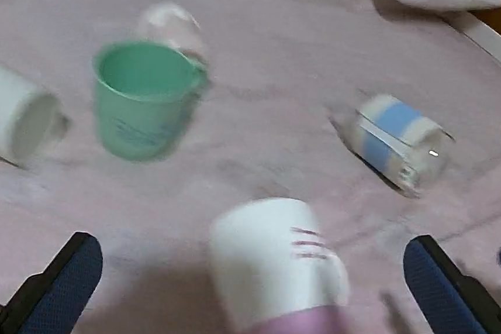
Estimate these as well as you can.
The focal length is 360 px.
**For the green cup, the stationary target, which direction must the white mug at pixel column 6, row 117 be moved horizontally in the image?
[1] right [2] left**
[1] right

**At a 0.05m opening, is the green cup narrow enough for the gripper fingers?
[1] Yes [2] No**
[2] No

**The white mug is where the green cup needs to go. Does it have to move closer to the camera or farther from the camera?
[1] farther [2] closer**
[2] closer

